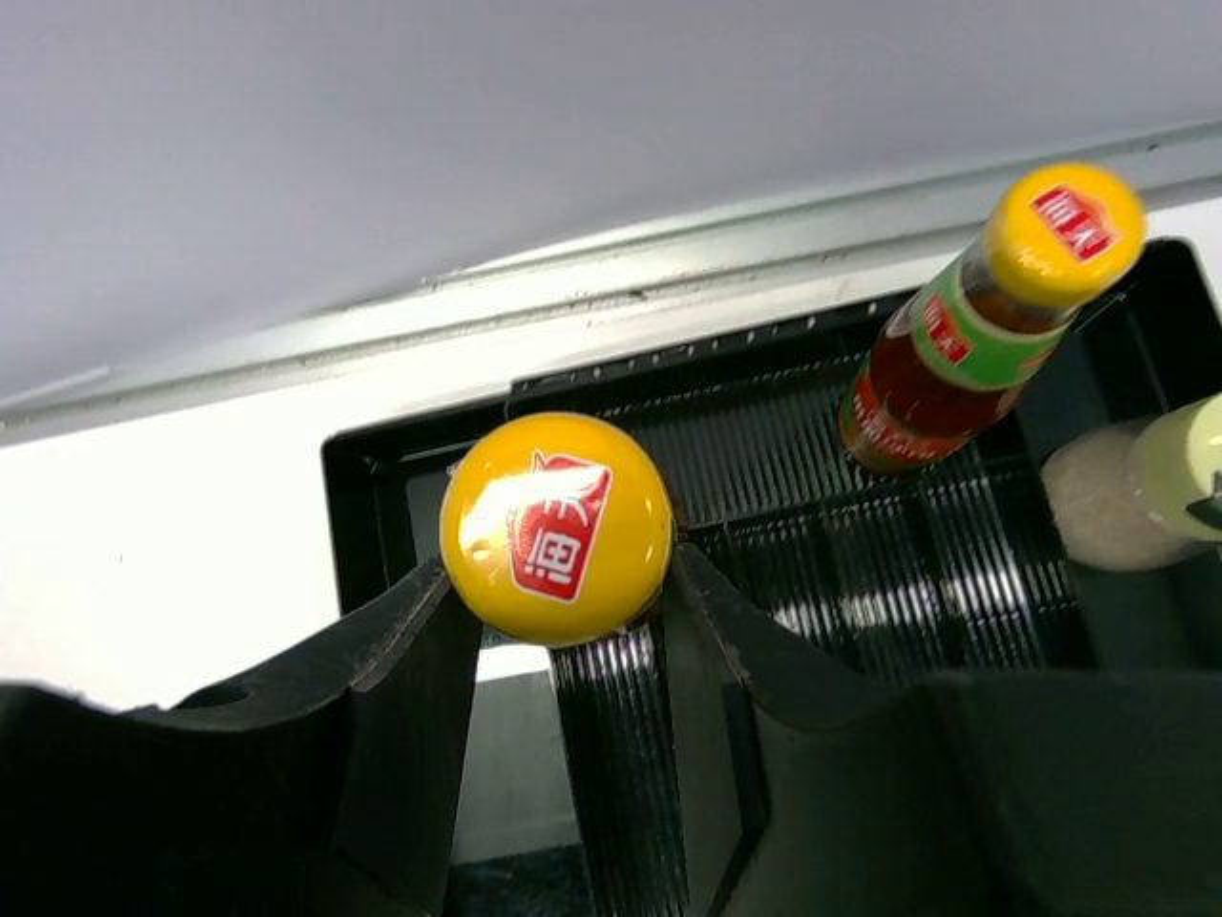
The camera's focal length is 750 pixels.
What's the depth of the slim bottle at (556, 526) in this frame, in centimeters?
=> 10.1
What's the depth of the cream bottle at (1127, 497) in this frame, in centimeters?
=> 27.5
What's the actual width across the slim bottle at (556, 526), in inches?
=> 1.3
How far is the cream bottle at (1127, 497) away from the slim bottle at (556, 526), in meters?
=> 0.266
